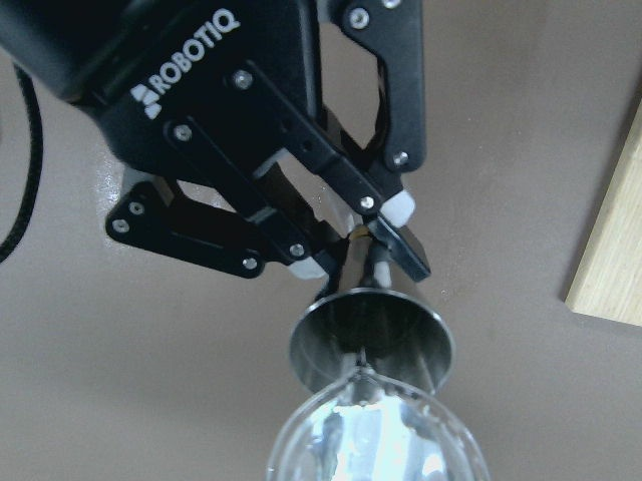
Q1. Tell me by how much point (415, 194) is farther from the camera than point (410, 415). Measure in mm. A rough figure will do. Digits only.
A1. 289

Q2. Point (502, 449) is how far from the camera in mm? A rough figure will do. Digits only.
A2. 472

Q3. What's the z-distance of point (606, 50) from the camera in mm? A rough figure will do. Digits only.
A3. 349

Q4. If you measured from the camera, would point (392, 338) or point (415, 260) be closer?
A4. point (392, 338)

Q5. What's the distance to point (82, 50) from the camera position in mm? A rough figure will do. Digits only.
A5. 126

